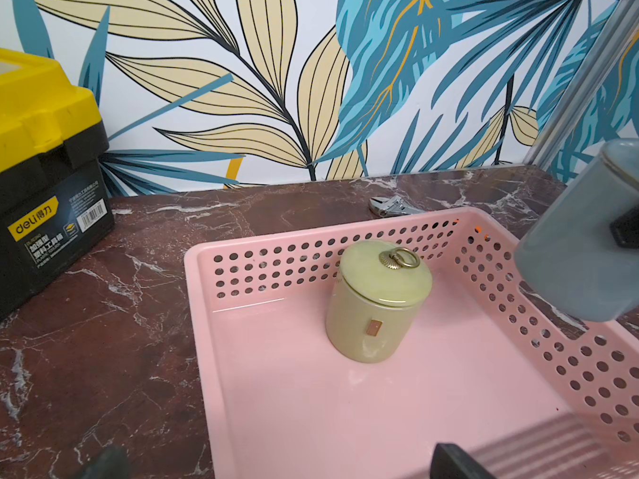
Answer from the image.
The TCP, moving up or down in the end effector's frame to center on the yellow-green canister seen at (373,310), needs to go 54 mm down.
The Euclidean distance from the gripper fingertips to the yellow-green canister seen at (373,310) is 187 mm.
